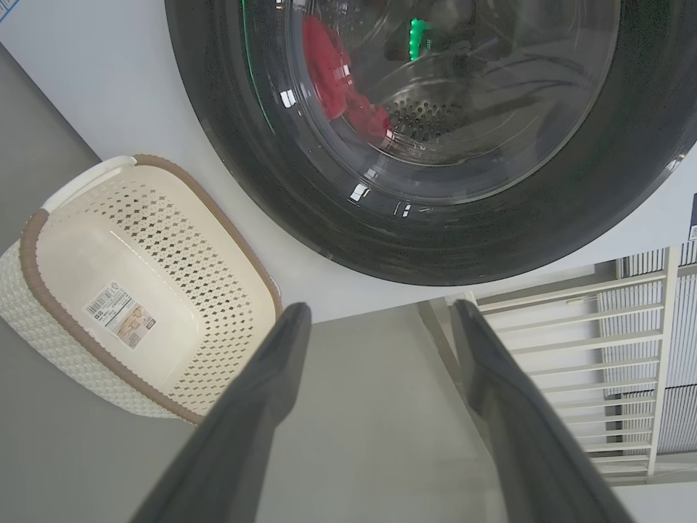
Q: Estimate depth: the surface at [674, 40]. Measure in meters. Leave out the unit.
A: 0.240
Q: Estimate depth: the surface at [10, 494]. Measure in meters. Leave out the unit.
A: 0.358
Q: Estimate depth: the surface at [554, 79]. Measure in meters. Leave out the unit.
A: 0.327
